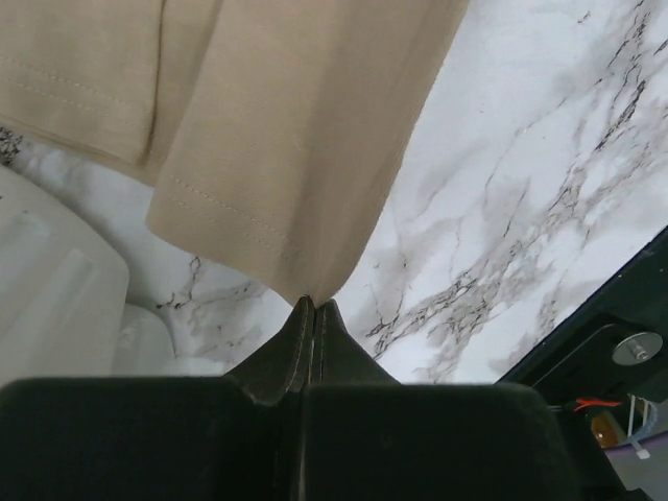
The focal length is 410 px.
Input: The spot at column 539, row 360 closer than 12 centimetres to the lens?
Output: No
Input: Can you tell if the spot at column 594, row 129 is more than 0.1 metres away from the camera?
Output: Yes
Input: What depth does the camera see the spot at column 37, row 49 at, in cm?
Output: 14.7
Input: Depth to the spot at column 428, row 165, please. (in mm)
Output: 182
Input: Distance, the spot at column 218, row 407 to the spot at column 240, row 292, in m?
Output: 0.187
